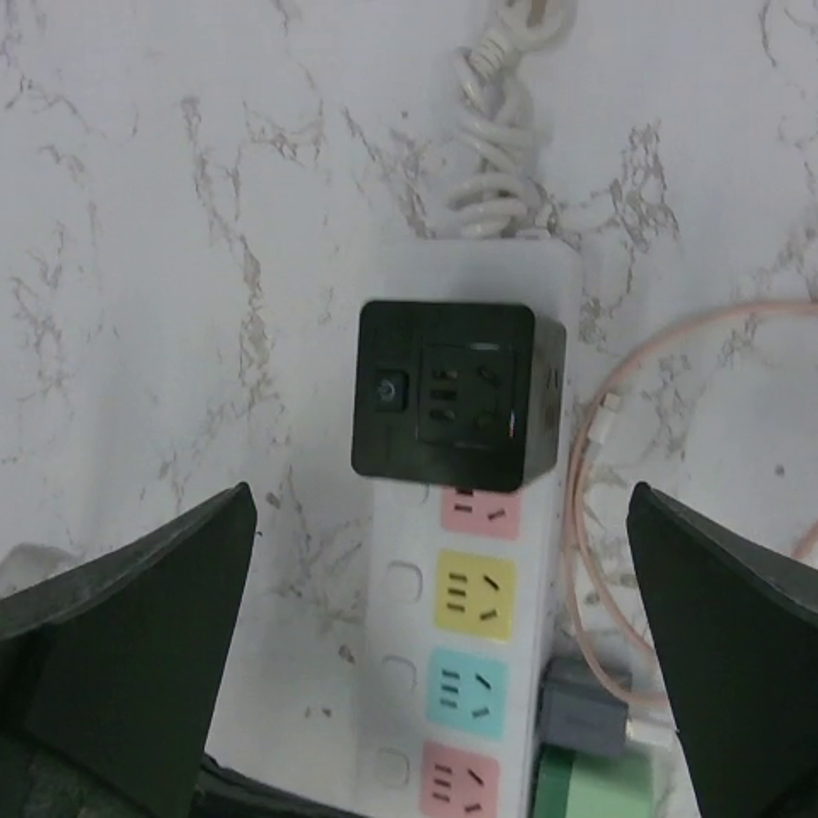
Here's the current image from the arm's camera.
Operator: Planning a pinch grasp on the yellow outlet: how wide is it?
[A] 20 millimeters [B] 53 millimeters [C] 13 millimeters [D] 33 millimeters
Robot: [D] 33 millimeters
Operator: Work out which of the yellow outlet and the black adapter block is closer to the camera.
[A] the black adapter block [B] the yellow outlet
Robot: [A] the black adapter block
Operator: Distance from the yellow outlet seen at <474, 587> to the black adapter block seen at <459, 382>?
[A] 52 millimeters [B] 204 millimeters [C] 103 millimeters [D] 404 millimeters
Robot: [C] 103 millimeters
